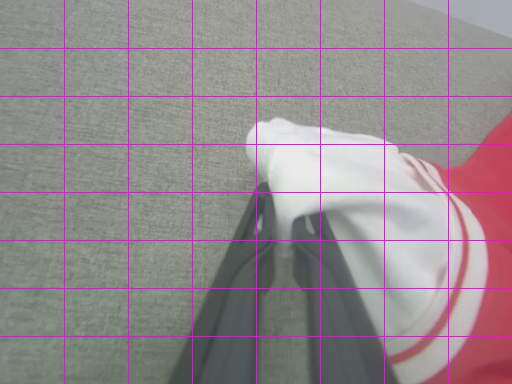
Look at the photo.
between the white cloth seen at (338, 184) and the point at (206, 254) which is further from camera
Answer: point at (206, 254)
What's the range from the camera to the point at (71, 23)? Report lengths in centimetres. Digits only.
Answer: 19.2
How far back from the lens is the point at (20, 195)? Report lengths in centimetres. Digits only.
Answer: 13.9
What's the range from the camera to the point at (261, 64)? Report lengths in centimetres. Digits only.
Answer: 20.7
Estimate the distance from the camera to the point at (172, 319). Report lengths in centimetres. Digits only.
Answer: 13.0
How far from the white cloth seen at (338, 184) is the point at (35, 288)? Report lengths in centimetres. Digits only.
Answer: 11.2
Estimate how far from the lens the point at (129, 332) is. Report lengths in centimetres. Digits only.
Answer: 12.6
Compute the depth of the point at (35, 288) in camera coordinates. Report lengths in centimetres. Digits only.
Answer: 12.6
